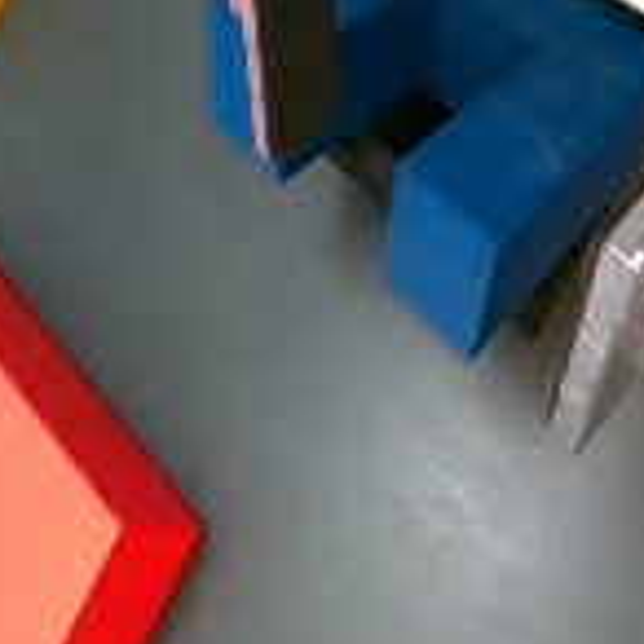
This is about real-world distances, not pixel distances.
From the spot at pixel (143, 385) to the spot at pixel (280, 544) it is 0.083 m.
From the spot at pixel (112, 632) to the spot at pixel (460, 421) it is 0.140 m.
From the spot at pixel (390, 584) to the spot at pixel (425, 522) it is 0.021 m.
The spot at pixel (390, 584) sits 0.246 m from the camera.
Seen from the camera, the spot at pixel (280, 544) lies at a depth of 0.265 m.
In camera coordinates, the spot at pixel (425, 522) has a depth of 0.244 m.
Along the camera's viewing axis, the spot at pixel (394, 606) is 0.244 m out.
